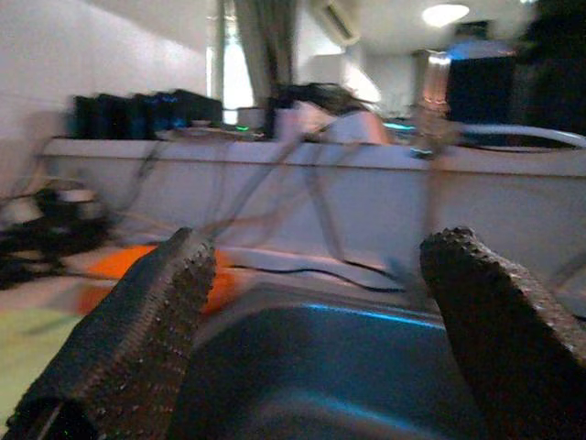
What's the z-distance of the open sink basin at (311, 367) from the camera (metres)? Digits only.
0.547
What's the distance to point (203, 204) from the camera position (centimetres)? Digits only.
70.1
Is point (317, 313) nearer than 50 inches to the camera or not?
Yes.
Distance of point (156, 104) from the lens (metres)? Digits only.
0.790
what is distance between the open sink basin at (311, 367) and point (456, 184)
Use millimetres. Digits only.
341
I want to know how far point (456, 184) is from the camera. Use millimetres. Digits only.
518
